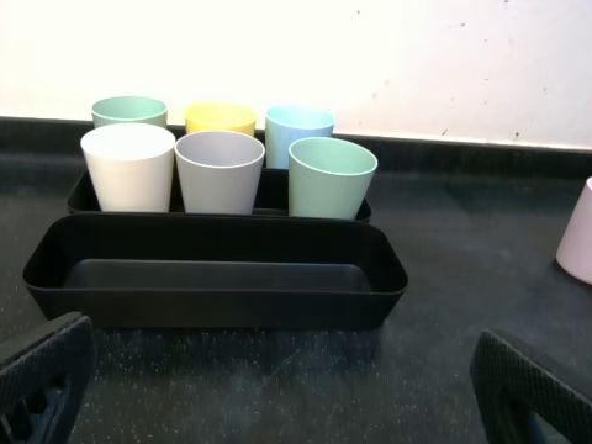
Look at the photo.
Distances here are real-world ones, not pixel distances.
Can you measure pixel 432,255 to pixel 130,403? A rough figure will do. It's about 310 mm.
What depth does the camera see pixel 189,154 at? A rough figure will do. Estimated at 372 mm.
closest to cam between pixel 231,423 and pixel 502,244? Pixel 231,423, it seems.
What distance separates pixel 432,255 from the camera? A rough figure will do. That's 417 mm.
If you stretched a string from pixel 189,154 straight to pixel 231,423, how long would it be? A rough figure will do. Approximately 238 mm.
